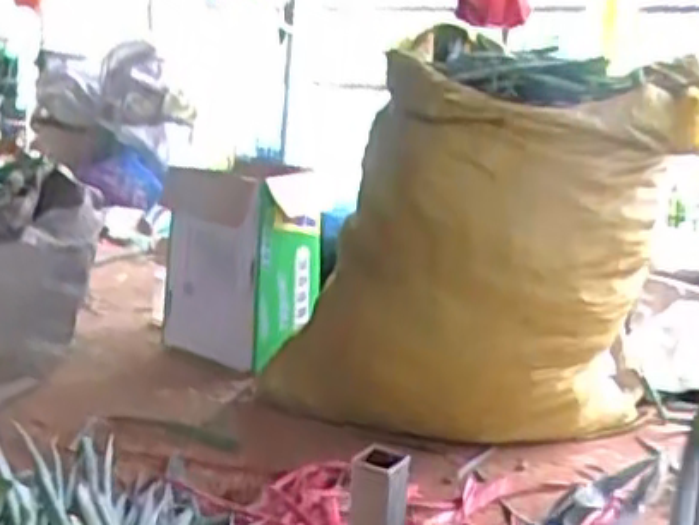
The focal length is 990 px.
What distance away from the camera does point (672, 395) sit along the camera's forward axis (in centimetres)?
201.8

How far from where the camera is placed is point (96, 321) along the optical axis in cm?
274.1

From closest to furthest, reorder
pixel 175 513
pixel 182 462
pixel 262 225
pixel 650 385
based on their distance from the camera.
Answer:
pixel 175 513
pixel 182 462
pixel 650 385
pixel 262 225

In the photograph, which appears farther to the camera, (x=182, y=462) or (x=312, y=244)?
(x=312, y=244)

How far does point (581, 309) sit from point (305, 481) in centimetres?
54.0

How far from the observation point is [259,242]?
225.1 centimetres

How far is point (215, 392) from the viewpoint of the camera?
2231 mm

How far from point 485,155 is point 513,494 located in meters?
0.565

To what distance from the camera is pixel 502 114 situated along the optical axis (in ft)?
5.179

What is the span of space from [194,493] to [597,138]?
2.788ft

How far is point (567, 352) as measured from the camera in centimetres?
174.2

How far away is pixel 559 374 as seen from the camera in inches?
69.06

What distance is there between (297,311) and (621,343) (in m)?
0.790

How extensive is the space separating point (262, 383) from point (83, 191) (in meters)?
0.715

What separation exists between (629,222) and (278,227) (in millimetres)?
894

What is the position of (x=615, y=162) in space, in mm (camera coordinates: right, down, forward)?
(428, -161, 1583)

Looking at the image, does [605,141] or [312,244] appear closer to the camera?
[605,141]

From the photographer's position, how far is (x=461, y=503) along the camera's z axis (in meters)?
1.582

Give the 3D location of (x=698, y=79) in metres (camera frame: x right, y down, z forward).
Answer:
(0.531, -0.278, 1.496)

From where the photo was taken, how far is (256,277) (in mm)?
2304

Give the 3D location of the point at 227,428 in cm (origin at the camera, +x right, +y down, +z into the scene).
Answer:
(-25.7, 34.7, 208.2)

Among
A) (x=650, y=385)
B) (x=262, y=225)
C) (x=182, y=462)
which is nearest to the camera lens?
(x=182, y=462)

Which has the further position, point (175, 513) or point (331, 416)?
point (331, 416)
